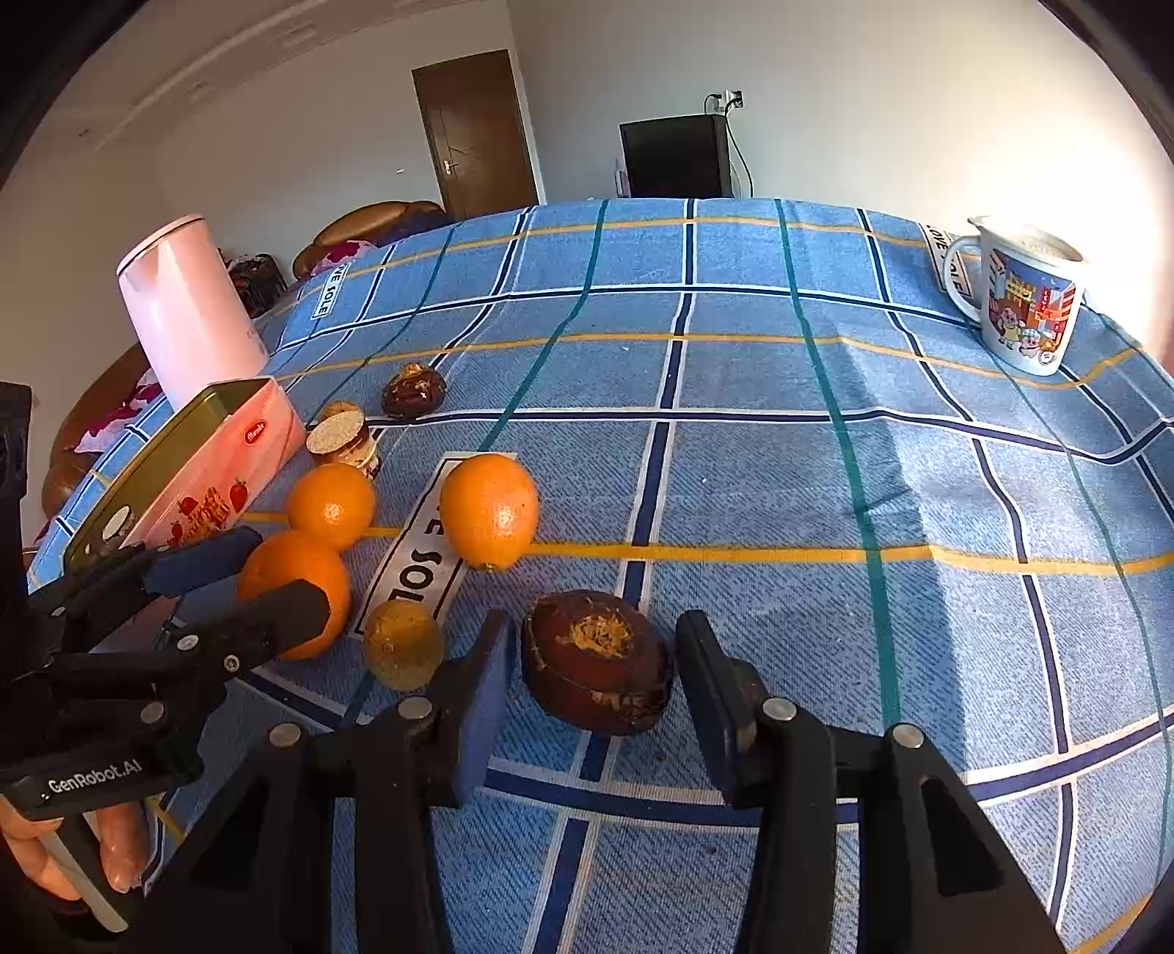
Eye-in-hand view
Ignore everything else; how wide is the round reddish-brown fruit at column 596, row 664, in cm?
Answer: I'd say 3.7 cm.
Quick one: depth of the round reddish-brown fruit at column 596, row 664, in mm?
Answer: 98 mm from the camera.
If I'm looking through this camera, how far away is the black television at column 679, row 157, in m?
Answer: Close to 1.294 m.
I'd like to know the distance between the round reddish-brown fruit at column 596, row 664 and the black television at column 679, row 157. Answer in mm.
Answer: About 1823 mm.
